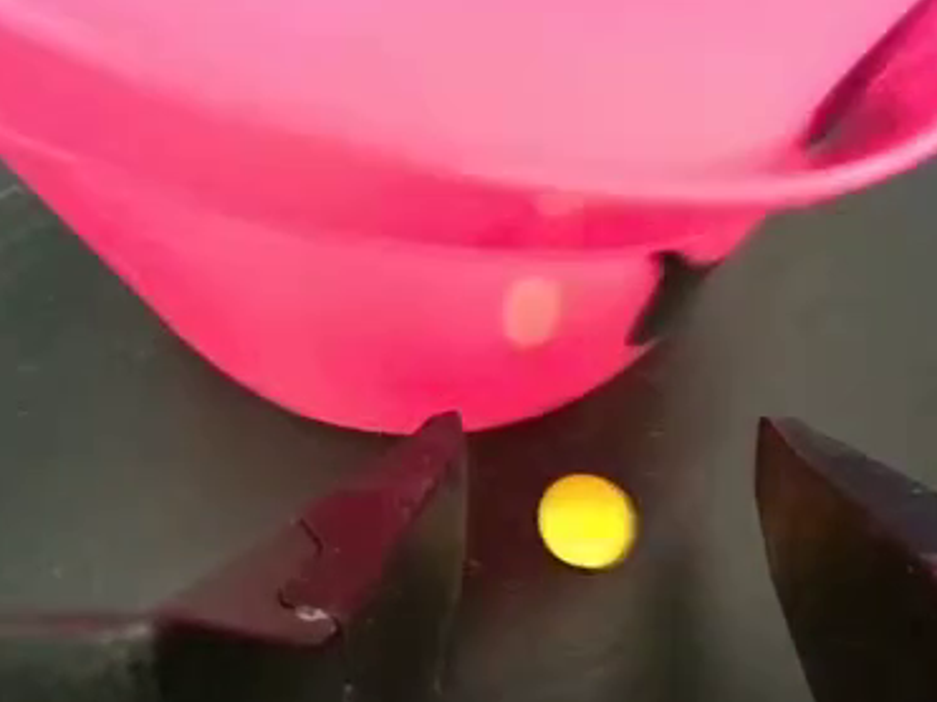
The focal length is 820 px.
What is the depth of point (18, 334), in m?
0.137
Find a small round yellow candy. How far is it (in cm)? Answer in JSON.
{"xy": [584, 518], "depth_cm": 12.7}
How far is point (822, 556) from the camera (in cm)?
8.4
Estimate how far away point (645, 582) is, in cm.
12.5
